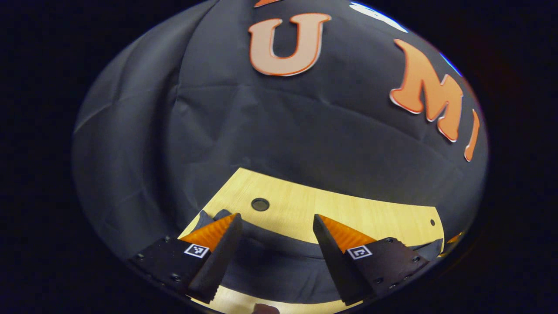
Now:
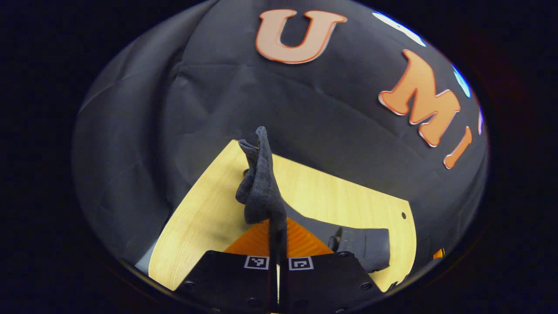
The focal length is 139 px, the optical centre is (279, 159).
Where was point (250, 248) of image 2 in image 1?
on the gripper
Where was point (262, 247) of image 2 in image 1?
on the gripper
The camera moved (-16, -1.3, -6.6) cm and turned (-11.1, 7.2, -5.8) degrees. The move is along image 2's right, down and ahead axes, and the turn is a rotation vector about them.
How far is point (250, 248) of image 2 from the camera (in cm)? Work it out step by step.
In image 1: it moves with the camera, so can't triangulate
Estimated depth ≈ 8.3 cm
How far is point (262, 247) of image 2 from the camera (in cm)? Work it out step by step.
In image 1: it moves with the camera, so can't triangulate
Estimated depth ≈ 8.5 cm
